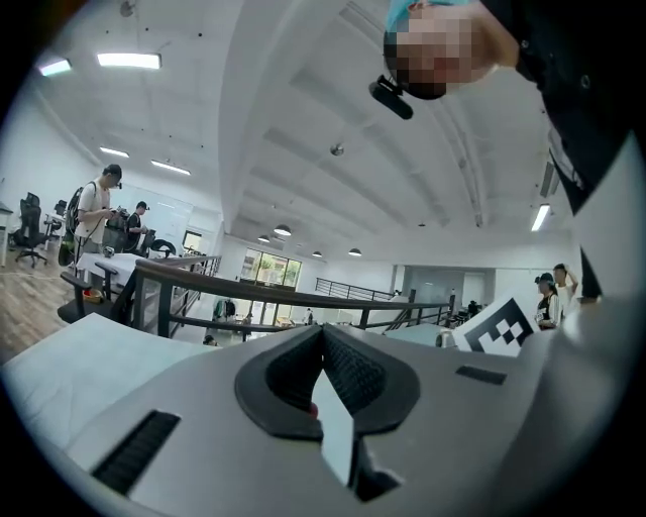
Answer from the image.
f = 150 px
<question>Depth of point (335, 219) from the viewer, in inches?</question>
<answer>About 230.1 inches</answer>
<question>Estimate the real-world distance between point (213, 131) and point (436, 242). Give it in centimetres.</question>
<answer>About 695.6 centimetres</answer>
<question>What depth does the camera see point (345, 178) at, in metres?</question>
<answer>About 3.521 metres</answer>
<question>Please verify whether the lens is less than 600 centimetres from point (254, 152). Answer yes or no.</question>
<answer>Yes</answer>
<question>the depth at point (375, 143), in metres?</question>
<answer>About 2.274 metres</answer>
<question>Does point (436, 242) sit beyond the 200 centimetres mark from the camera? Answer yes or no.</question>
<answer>Yes</answer>
